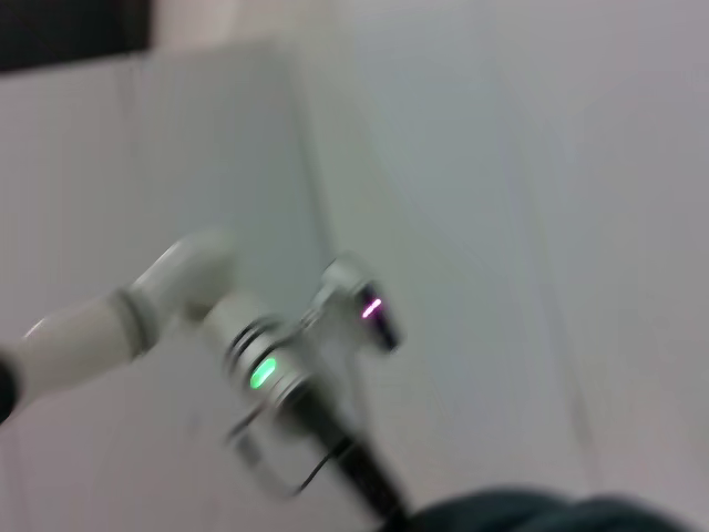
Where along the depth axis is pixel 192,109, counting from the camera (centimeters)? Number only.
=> 151.2
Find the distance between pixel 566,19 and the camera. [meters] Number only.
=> 0.662
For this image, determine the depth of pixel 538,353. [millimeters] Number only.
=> 790
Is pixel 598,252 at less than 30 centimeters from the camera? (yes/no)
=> no
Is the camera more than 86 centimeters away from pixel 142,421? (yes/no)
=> yes
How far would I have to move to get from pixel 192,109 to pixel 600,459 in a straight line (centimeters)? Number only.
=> 115.7
